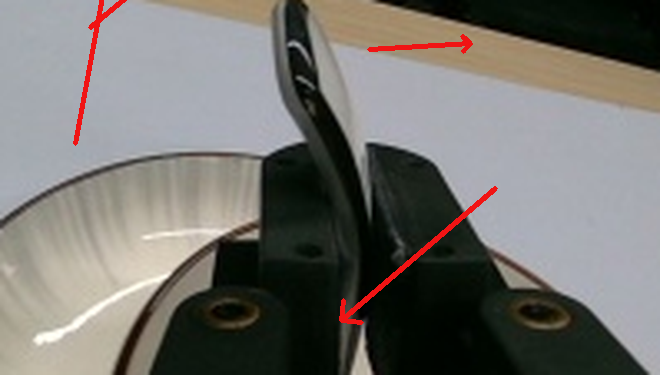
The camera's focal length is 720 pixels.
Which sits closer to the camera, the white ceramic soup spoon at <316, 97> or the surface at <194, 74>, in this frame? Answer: The white ceramic soup spoon at <316, 97>.
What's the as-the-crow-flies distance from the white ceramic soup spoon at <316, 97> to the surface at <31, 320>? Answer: 4.8 inches.
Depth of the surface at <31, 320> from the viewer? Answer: 7.1 inches.
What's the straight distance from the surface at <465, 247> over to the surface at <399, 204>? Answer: 0.5 inches.
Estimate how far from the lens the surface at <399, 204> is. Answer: 3.7 inches.
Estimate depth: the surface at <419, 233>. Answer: 3.4 inches.
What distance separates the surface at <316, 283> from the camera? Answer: 3.3 inches.
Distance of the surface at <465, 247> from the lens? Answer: 3.4 inches.
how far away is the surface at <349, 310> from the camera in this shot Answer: 3.6 inches.
